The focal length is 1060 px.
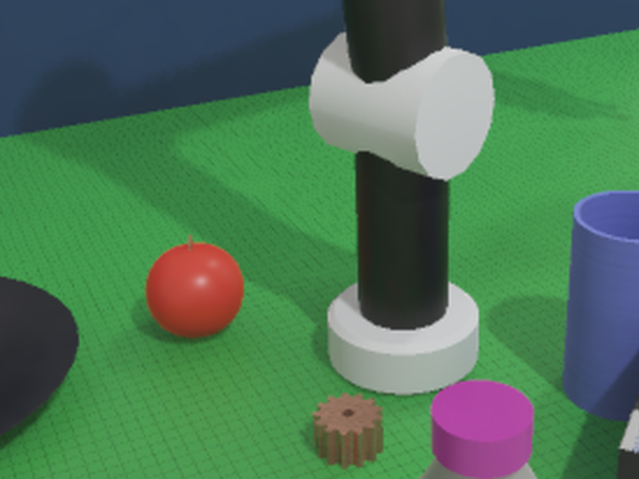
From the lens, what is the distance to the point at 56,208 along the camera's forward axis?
0.881 m

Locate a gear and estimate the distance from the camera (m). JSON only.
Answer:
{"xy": [349, 431], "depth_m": 0.561}

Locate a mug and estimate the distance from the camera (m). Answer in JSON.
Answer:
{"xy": [623, 294], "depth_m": 0.557}

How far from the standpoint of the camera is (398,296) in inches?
24.12

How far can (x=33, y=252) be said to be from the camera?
31.91 inches

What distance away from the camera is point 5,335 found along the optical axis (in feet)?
2.258
